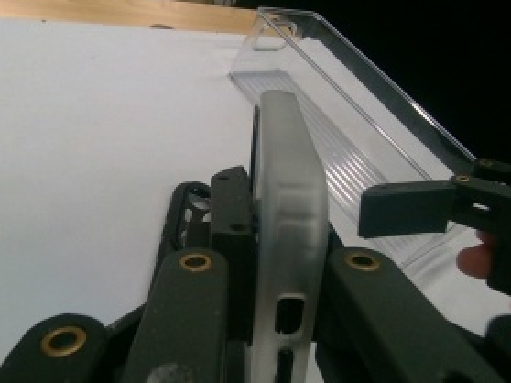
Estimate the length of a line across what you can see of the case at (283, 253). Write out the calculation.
True size ≈ 1.3 cm
Endpoints: (259, 252), (325, 255)
Apparent size = sqrt((325 - 259)^2 + (255 - 252)^2) = 66 px
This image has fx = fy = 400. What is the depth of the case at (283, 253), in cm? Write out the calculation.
Depth = focal length * true size / apparent size = 400 * 1.3 / 66 = 7.9 cm
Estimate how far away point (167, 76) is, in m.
0.37
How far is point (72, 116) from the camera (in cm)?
28.6
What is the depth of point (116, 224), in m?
0.24
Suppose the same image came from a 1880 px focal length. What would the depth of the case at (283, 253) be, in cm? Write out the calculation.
Depth = focal length * true size / apparent size = 1880 * 1.3 / 66 = 37.0 cm
